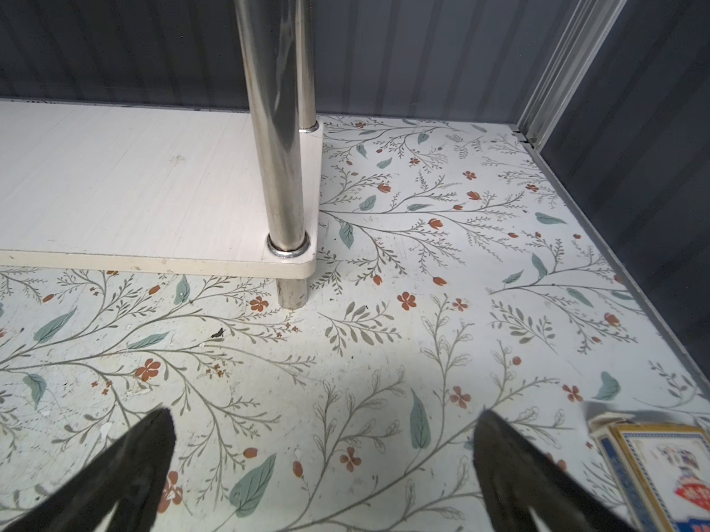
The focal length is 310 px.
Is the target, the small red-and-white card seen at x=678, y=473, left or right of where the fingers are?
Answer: right
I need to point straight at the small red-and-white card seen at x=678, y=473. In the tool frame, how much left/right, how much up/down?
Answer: 20.5 centimetres right, 9.8 centimetres down
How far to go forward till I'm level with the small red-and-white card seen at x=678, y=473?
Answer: 4.6 centimetres
